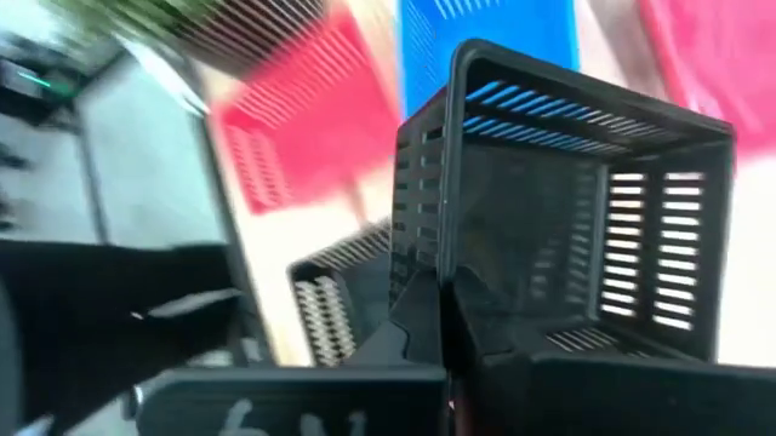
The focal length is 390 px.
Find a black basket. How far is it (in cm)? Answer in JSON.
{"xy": [561, 185], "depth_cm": 20.8}
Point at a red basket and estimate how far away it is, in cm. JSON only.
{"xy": [308, 120], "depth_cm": 38.0}
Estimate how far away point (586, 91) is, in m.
0.14
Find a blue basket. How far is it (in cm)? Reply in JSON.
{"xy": [529, 26], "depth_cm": 29.6}
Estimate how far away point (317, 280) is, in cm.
36.8
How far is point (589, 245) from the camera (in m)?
0.21
